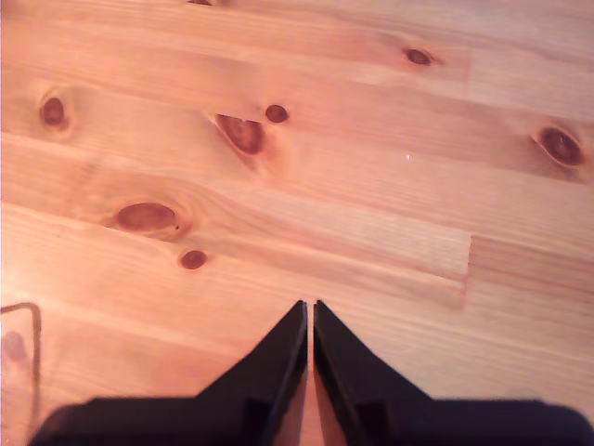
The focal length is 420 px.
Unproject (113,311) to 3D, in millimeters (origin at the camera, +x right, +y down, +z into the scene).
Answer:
(-102, 46, 227)

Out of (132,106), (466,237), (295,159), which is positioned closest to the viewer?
(466,237)

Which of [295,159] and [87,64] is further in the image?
[87,64]

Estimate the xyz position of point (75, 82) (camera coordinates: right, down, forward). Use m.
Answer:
(-0.159, -0.100, 0.295)

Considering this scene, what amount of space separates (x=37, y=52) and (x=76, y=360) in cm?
23.1

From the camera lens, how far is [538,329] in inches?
8.46

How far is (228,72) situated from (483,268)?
0.684ft

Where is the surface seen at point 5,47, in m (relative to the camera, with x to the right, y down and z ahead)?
(-0.223, -0.133, 0.313)

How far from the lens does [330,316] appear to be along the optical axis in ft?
0.384

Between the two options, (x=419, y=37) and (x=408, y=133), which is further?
(x=419, y=37)

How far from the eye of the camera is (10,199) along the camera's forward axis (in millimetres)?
259

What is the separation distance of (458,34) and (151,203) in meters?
0.239

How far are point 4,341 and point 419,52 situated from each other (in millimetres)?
309

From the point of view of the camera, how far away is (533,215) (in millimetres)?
241

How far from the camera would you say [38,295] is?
23.3cm

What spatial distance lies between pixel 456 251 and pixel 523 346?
0.057 m

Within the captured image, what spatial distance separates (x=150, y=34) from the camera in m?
0.311

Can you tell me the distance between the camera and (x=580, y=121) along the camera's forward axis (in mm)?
265

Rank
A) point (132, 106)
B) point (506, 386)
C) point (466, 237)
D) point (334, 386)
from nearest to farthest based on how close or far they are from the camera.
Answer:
point (334, 386)
point (506, 386)
point (466, 237)
point (132, 106)

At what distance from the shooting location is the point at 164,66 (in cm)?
29.8

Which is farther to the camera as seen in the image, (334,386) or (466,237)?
(466,237)

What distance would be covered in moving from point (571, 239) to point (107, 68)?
31.8 centimetres

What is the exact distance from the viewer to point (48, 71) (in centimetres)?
30.1
